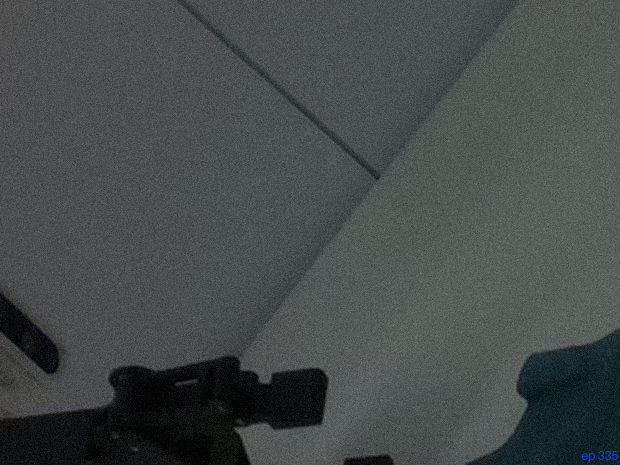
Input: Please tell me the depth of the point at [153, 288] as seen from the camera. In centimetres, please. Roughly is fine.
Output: 86 cm
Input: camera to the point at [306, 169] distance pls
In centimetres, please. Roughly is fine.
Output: 88 cm
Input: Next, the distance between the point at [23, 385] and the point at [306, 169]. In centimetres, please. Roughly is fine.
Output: 33 cm
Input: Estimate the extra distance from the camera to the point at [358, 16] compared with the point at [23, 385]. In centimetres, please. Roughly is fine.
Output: 30 cm
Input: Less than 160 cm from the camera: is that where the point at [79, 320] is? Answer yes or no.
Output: yes
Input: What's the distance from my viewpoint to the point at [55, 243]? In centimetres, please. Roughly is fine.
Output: 84 cm
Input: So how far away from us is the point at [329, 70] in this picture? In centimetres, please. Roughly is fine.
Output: 88 cm
